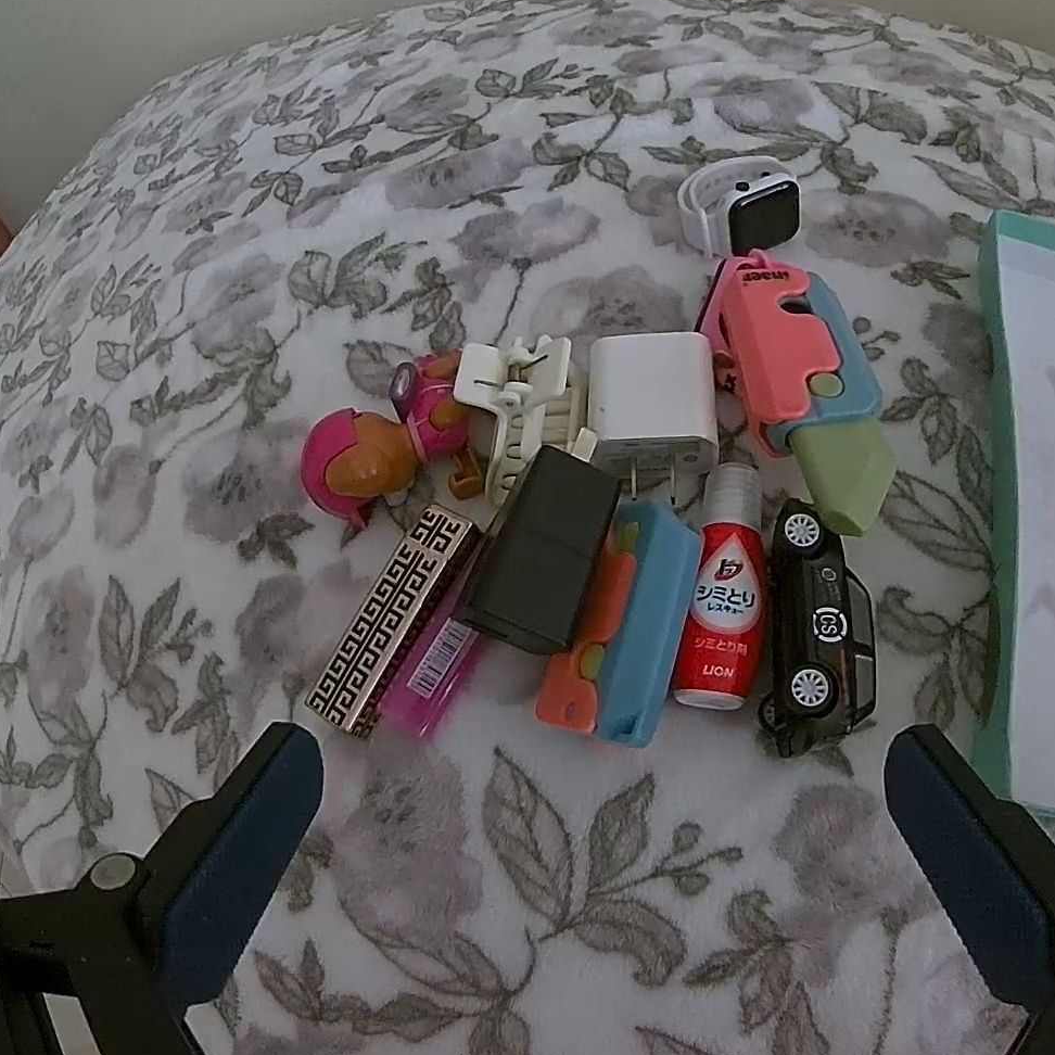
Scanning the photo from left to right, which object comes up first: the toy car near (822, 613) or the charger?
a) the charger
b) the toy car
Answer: a) the charger
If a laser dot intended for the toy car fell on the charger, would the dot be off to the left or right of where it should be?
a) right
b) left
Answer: b) left
